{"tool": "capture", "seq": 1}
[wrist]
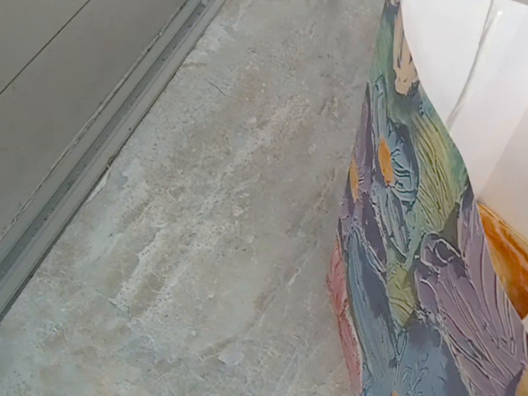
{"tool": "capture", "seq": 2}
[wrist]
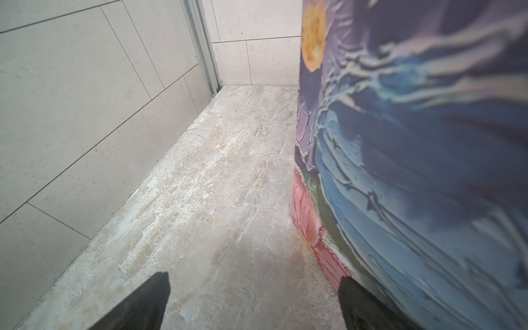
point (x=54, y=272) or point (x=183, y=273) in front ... Point (x=183, y=273)
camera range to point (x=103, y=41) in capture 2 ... 0.246 metres
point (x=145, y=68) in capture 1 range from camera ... 0.549 metres
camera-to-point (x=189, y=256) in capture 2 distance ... 0.182 metres
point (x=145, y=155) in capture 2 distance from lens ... 0.321 metres
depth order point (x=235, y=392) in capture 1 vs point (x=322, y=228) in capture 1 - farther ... Point (x=322, y=228) in capture 1
